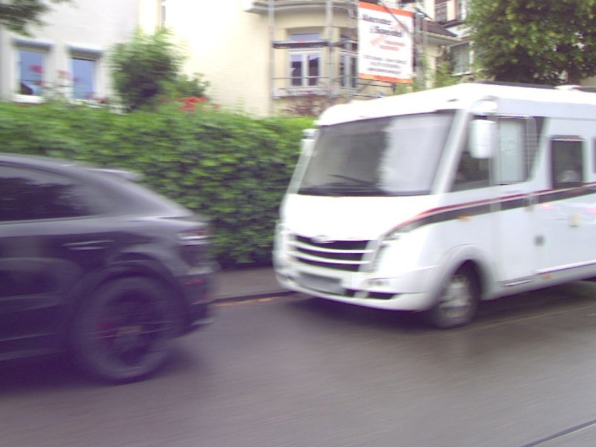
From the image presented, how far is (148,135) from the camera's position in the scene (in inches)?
324

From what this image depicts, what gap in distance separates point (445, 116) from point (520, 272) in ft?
6.33

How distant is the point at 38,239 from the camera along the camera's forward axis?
384cm

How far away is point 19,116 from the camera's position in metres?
7.08

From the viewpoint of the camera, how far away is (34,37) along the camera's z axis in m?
11.2

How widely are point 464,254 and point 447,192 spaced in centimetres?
65

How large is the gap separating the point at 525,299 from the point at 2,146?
22.5ft

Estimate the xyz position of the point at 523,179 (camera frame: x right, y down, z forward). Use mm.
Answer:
(2480, -495, 7176)

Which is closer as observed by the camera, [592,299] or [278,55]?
[592,299]

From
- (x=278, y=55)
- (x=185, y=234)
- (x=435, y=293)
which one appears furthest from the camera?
(x=278, y=55)

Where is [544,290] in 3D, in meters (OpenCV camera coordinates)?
(3.30, 0.85, 8.93)

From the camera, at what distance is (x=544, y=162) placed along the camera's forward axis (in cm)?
739

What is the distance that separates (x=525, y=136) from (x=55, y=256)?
538cm

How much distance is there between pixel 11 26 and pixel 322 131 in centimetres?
545

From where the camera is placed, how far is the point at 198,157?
8.84 meters

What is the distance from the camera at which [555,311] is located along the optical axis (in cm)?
750

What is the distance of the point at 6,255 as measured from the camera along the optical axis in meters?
3.71

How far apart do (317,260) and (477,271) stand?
165 centimetres

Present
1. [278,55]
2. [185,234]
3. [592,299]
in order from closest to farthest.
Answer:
[185,234]
[592,299]
[278,55]

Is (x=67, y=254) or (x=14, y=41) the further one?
(x=14, y=41)

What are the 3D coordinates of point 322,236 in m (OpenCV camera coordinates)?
(0.24, 0.13, 6.69)

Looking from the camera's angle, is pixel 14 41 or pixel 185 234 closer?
pixel 185 234

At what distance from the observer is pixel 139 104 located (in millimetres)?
8909
